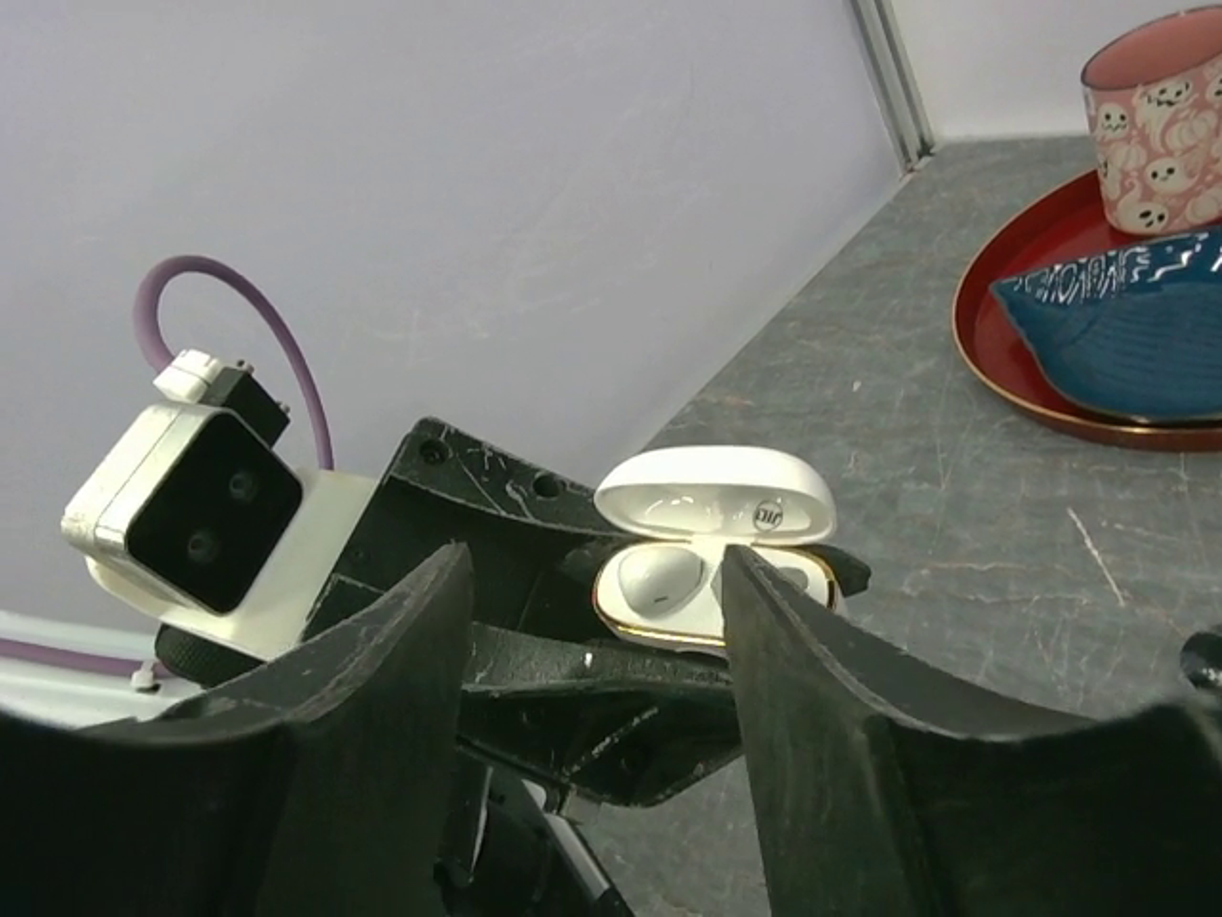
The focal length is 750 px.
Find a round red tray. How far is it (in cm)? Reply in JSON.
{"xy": [1062, 228], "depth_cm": 57.8}
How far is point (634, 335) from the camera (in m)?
0.744
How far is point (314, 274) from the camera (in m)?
0.585
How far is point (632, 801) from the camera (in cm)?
19.4
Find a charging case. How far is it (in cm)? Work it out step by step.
Pixel: (694, 497)
Opposite edges: (716, 447), (716, 654)
Apparent size = 654 − 447 = 207 px
Real size ≈ 4.2 cm
Distance = focal length × real size / apparent size = 750 × 4.2 / 207 = 15.2 cm
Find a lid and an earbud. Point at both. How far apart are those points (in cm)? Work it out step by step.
Lid: at (753, 495), depth ≈ 15.3 cm
Earbud: at (659, 577), depth ≈ 16.2 cm
Difference across the image ≈ 2.6 cm
Depth difference = 16.2 − 15.3 = 0.9 cm
Distance = √(difference across the image² + depth difference²) = √(2.6² + 0.9²) = 2.8 cm
